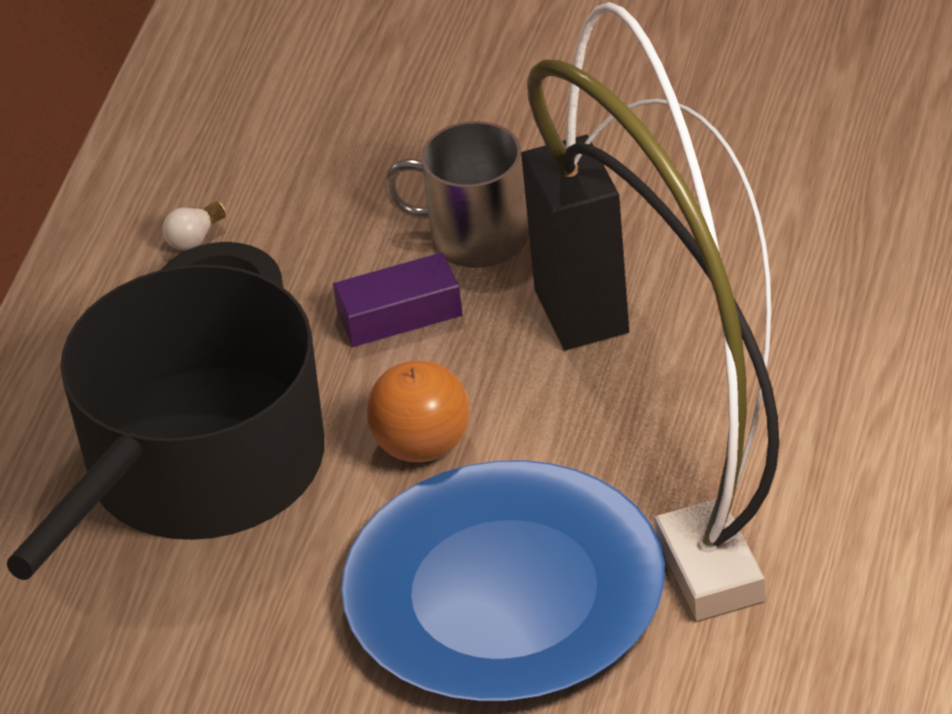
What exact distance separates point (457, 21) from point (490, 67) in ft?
0.246

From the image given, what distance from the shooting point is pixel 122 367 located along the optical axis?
9.481 feet

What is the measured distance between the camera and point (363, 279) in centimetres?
294.4

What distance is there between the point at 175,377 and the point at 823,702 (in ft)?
2.091

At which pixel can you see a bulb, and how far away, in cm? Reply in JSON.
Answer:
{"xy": [191, 225], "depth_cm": 301.8}

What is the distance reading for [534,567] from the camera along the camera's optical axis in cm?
273.7

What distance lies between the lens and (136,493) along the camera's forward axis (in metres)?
2.771

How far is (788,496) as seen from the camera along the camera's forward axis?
2.774 metres

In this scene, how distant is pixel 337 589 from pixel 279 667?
0.286 feet

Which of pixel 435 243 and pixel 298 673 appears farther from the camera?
pixel 435 243

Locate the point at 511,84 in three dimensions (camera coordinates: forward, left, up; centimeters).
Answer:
(316.7, -3.2, 24.5)

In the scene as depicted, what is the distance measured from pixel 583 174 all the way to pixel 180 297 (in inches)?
13.54

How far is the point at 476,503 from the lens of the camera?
9.134 ft

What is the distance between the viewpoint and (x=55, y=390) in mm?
2930

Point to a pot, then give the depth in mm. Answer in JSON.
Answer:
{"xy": [181, 385], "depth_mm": 2917}

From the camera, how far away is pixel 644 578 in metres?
2.705

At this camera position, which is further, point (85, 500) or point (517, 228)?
point (517, 228)

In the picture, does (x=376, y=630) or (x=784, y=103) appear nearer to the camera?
(x=376, y=630)

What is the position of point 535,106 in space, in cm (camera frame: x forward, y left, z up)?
(274.9, -4.7, 19.5)
